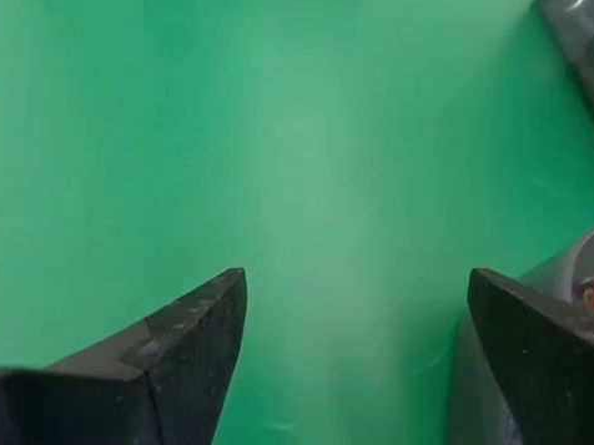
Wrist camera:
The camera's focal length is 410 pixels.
Report the point-to-point distance between the spot at column 96, row 237 and the spot at column 363, row 207.
(a) 8.3cm (b) 3.8cm (c) 12.2cm (d) 5.6cm
-> c
How far off is the spot at column 63, row 119 from the spot at column 582, row 202?
(a) 11.3cm (b) 27.2cm (c) 7.3cm (d) 17.5cm
-> b
Distance, the spot at column 547, row 86 to the spot at column 24, row 401?
(a) 16.3cm (b) 93.7cm (c) 29.2cm (d) 52.3cm
-> c
